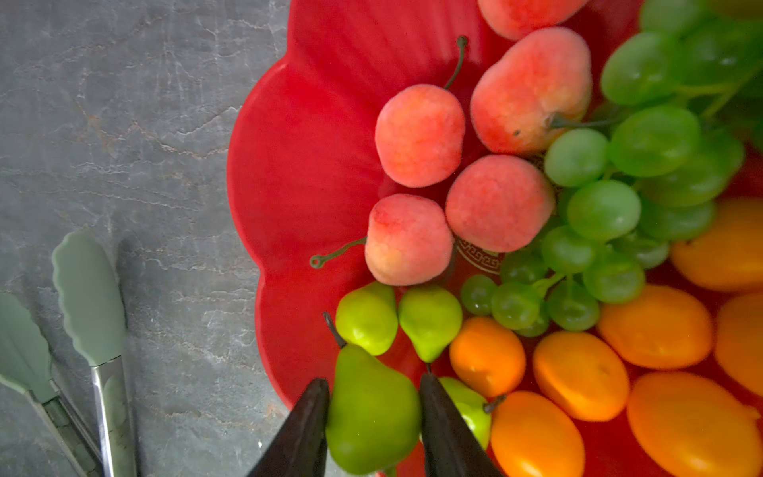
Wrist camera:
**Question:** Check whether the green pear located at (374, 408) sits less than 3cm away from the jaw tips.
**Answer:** Yes

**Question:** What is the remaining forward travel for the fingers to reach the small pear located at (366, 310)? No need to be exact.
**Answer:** 4cm

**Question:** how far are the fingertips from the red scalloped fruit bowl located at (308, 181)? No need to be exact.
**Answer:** 9cm

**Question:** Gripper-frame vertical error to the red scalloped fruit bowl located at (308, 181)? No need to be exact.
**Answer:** Up: 5cm

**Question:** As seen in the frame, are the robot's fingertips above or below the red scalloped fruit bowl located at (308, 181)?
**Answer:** Below

